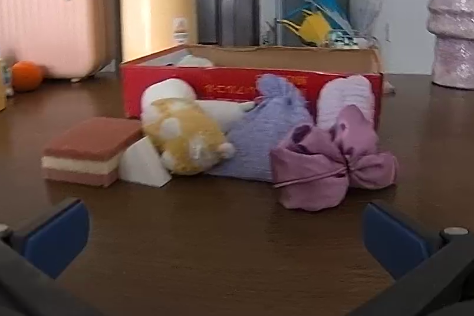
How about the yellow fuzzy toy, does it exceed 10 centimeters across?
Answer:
no
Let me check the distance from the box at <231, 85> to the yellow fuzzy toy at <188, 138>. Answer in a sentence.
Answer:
The actual distance between the box at <231, 85> and the yellow fuzzy toy at <188, 138> is close to 16.3 centimeters.
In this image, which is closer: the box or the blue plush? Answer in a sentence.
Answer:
The box and the blue plush differ in depth, and the closer of them is the blue plush.
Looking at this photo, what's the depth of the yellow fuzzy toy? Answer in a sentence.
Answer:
From where the picture was taken, the yellow fuzzy toy is about 36.6 centimeters away.
